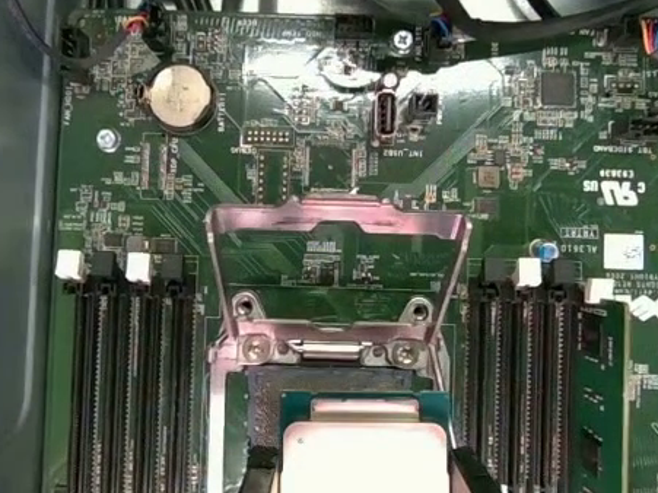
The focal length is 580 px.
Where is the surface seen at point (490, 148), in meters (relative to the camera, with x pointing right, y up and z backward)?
(0.053, 0.032, -0.187)

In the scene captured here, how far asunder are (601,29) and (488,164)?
2.35 inches

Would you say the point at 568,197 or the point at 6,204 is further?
the point at 568,197

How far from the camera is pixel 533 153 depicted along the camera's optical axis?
0.614ft

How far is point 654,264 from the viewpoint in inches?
7.36

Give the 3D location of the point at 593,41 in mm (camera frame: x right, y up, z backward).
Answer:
(88, 68, -188)

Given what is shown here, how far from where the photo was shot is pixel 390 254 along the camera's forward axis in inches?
7.34

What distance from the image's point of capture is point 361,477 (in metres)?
0.146

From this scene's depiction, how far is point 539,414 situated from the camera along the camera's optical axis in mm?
183

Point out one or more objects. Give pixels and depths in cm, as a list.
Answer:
- cpu cover (336, 216): 18.6 cm
- green motherboard (301, 158): 18.6 cm

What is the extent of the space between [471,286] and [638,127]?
0.237 ft

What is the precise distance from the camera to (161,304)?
0.598ft

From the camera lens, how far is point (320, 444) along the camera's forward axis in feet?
0.481

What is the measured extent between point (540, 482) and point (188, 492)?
0.111m

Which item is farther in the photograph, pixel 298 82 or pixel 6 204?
pixel 298 82

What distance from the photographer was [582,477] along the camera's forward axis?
0.174 metres

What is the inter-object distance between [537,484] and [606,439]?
3.2cm
